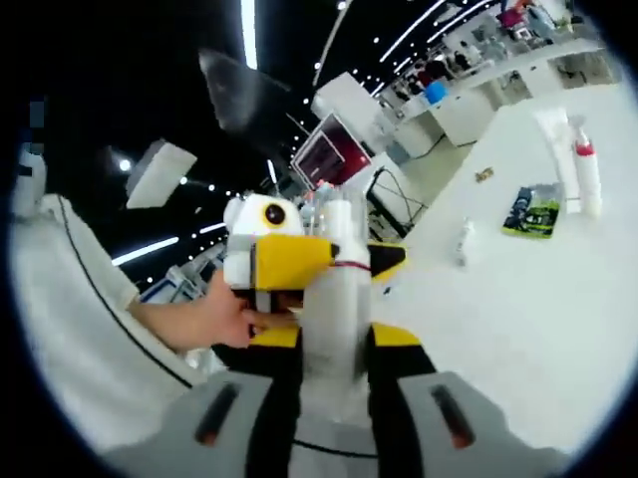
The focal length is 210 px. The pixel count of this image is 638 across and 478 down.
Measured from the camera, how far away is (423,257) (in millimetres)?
466

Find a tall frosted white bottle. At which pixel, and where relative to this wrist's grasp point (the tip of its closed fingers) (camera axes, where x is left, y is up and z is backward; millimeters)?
(336, 284), offset (10, 32, 34)

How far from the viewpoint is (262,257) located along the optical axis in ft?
0.303

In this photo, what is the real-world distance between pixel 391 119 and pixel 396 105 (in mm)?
1183

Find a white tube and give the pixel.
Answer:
(554, 135)

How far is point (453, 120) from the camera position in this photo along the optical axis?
2.266 m

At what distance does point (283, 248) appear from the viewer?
8.5 cm

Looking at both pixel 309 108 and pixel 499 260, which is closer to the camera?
pixel 499 260

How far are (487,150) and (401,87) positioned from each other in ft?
15.109

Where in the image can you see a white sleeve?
(80, 329)

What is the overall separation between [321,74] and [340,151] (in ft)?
13.444

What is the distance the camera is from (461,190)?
52.5 centimetres

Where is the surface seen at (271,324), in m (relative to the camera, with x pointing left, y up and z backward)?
(0.054, -0.080, -0.166)

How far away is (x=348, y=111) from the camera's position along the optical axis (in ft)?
12.816

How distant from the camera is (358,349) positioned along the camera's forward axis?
0.088m

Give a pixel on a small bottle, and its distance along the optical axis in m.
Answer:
[464, 240], 0.354 m

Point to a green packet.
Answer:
(532, 211)

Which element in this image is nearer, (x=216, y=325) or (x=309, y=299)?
(x=309, y=299)

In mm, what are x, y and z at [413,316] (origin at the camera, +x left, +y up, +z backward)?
(-152, -159, -357)

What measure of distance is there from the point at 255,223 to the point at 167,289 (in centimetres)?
572.6

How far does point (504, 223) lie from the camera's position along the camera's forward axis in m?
0.310

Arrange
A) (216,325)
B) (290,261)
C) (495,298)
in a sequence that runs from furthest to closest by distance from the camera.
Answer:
(495,298), (216,325), (290,261)

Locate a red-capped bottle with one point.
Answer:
[587, 174]
